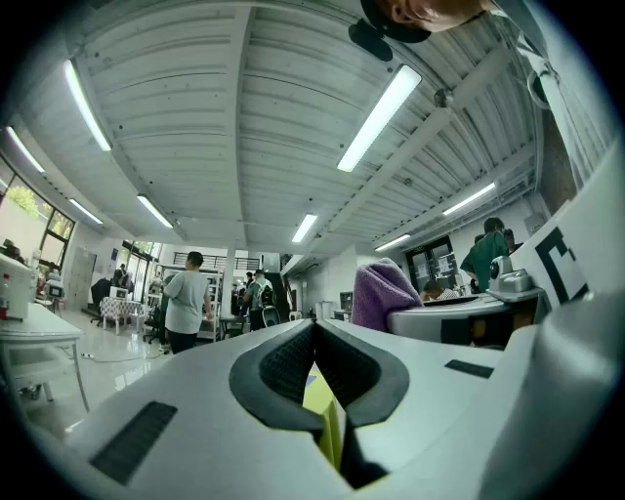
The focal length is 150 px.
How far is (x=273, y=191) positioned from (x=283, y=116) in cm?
145.3

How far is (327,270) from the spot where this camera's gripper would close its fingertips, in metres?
6.171

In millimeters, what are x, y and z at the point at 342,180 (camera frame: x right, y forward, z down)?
(546, 2539, -1228)

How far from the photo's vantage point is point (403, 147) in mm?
1766

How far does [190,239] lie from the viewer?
12.982ft

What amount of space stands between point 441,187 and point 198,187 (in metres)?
5.090

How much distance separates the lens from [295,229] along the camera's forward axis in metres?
3.980

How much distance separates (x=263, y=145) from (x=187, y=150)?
1185mm

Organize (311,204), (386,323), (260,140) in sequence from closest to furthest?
1. (386,323)
2. (260,140)
3. (311,204)

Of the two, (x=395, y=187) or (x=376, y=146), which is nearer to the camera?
(x=376, y=146)

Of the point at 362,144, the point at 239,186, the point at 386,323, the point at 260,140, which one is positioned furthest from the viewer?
the point at 239,186

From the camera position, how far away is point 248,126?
4.912ft

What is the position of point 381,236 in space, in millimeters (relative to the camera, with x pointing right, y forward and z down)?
(2444, 4944, -361)

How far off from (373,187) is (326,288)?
461.2 centimetres

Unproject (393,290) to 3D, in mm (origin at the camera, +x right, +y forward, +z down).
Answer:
(80, 132, 43)

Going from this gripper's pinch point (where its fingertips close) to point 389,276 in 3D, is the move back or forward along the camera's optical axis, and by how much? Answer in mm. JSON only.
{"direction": "forward", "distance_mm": 42}

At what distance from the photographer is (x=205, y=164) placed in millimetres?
1886

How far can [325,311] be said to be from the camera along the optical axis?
219.47 inches

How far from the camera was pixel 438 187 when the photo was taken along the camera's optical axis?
2.548 meters

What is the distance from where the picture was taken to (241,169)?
7.022 feet

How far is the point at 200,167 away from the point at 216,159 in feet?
1.180

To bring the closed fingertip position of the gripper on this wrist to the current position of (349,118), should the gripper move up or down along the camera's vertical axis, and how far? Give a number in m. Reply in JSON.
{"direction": "up", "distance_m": 1.670}

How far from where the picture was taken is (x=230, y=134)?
1.376m

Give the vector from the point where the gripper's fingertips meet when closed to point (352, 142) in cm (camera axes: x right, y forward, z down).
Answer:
(43.5, 130.8, -123.0)

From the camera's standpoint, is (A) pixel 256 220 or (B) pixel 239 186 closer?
(B) pixel 239 186

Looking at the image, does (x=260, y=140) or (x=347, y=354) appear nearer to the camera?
(x=347, y=354)

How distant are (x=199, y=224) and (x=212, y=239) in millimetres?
998
